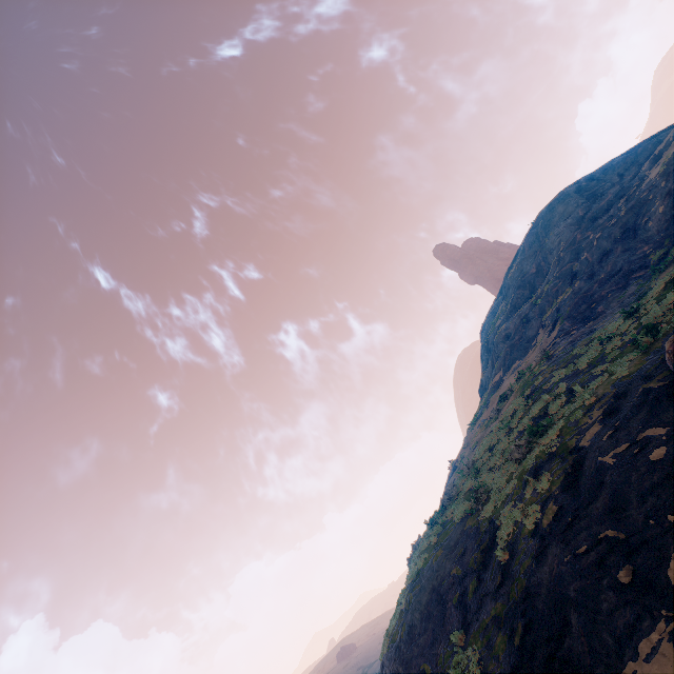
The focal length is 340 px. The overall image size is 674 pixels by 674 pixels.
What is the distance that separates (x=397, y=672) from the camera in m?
12.9

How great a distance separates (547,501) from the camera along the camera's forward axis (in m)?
10.5

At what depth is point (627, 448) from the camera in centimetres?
938

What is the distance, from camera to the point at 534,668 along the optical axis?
8.01 metres

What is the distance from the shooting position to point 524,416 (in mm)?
17656

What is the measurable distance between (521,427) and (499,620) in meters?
9.16

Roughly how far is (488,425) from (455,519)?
40.9 ft

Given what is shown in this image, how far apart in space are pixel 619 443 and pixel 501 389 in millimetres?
22300

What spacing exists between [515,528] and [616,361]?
318 inches

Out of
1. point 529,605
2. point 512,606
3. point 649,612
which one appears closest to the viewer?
point 649,612

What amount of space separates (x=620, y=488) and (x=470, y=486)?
31.9 ft

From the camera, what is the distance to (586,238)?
32031 mm

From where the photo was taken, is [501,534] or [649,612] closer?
[649,612]

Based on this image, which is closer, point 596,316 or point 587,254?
point 596,316

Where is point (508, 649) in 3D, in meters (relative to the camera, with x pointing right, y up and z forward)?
(4.51, -8.24, 8.89)

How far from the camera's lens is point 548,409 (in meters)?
15.4

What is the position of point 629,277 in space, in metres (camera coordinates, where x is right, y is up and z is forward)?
(19.86, 4.04, 22.91)

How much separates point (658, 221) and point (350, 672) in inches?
3623

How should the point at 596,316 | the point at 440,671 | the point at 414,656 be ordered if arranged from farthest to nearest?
the point at 596,316 > the point at 414,656 > the point at 440,671

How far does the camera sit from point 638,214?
2573cm

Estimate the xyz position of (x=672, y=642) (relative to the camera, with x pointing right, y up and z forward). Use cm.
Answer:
(598, -546, 601)

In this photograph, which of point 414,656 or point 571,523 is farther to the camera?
point 414,656

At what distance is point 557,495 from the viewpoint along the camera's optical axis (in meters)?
10.3
